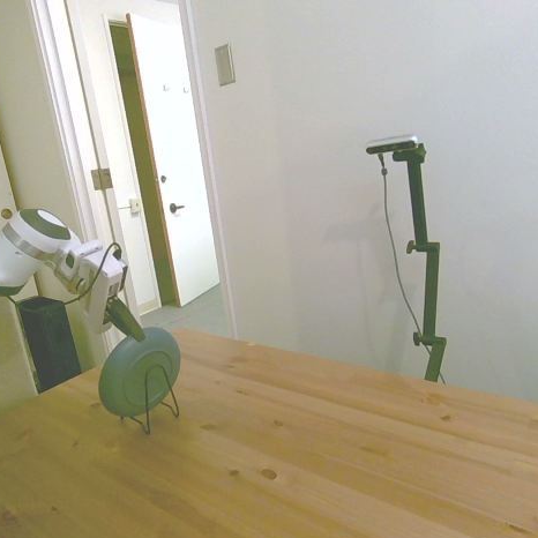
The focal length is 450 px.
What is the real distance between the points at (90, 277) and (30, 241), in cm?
12.4
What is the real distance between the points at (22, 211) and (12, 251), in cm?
7.5
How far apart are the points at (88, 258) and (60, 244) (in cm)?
8.7
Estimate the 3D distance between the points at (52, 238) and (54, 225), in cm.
2.5
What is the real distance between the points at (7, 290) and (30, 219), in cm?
14.3
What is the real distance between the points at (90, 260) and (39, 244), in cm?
9.8
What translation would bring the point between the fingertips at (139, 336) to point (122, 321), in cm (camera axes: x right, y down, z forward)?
-3.0, -2.9, -0.4
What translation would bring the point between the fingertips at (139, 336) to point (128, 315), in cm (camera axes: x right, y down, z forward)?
-2.1, -4.0, 0.5
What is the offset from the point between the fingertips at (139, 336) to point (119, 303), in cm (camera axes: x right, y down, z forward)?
-4.1, -6.4, 1.1
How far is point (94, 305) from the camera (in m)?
0.905
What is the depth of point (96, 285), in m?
0.866
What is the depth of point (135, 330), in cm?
86.5
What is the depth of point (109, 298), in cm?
87.4
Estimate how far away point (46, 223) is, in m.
0.837
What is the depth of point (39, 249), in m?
0.838
